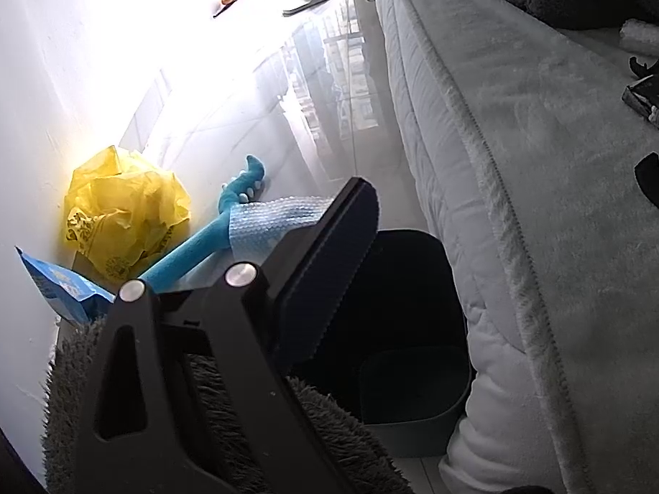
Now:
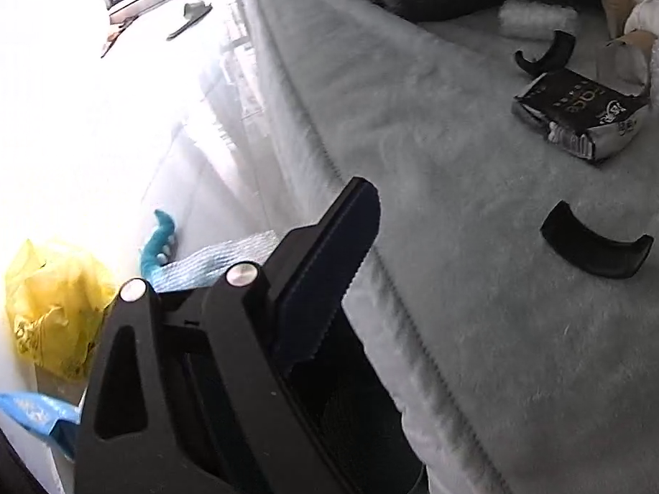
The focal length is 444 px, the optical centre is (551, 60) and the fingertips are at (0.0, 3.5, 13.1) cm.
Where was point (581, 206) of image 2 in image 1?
out of view
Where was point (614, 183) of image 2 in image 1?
out of view
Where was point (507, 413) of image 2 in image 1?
[579, 301]
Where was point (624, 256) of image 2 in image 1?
out of view
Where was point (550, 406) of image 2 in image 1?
[614, 299]
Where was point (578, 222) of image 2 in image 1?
out of view
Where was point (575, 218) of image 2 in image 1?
out of view
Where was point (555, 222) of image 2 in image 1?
[645, 165]
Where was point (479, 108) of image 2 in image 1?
[597, 93]
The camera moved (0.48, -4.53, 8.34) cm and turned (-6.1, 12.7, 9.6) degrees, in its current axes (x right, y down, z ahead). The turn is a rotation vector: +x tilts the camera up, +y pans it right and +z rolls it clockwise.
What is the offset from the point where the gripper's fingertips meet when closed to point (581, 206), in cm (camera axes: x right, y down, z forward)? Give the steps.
Match in image 1: out of view, so can't triangulate
Depth: about 22.8 cm
Right of the camera: about 1.6 cm
Down from the camera: about 7.8 cm
From the fingertips = (right, down, depth) - fingertips = (1.6, 7.8, 22.8) - (0.0, 3.5, 13.1) = (1.6, 4.3, 9.7) cm
Between the fingers? no
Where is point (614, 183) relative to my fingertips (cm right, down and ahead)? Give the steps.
Match in image 1: out of view, so can't triangulate
Depth: about 24.0 cm
Right of the camera: about 3.5 cm
Down from the camera: about 6.9 cm
From the fingertips = (right, down, depth) - fingertips = (3.5, 6.9, 24.0) - (0.0, 3.5, 13.1) = (3.5, 3.4, 10.9) cm
Between the fingers? no
